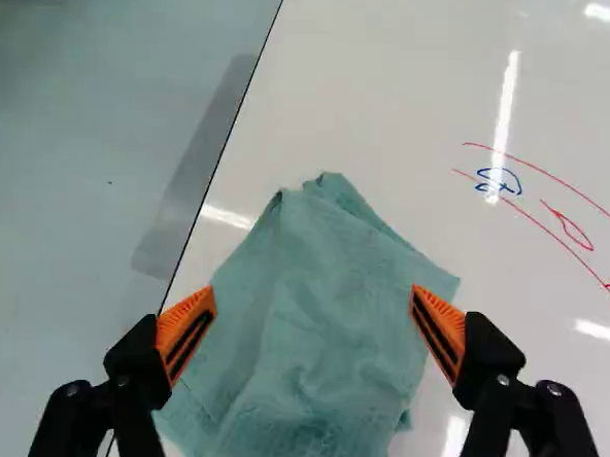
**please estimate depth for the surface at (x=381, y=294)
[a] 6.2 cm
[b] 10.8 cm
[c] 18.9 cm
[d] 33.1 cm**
[c] 18.9 cm

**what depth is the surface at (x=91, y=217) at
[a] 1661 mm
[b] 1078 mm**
[b] 1078 mm

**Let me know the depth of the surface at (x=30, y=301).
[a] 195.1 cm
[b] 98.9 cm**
[b] 98.9 cm

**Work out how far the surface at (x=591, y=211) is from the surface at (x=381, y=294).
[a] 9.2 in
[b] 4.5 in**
[a] 9.2 in

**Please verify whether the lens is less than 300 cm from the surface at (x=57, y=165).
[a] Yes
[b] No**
[a] Yes

